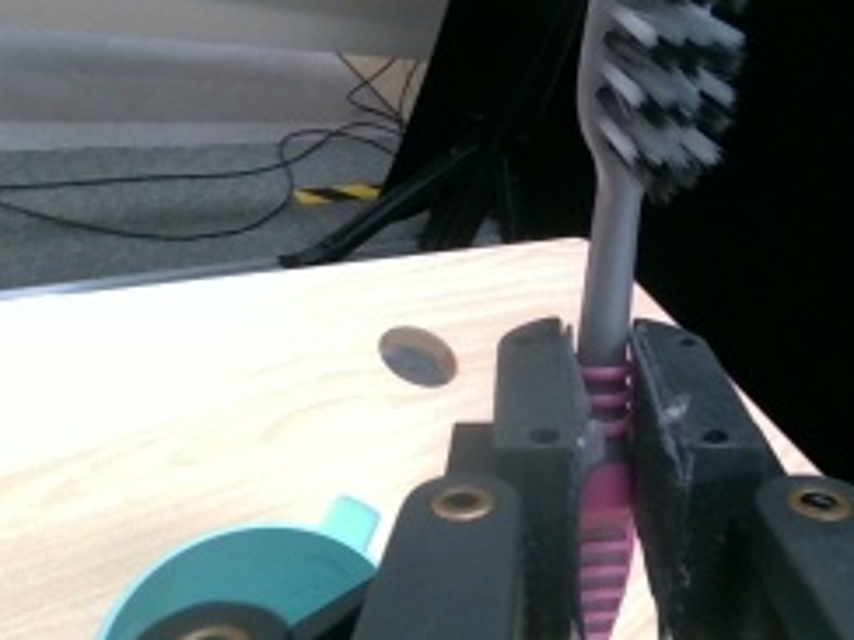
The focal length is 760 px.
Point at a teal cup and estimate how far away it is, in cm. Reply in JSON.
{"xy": [274, 568], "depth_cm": 23.5}
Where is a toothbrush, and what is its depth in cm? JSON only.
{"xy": [663, 40], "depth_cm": 8.2}
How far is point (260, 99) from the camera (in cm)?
187.6
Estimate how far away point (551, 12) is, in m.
1.367
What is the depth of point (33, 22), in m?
1.248
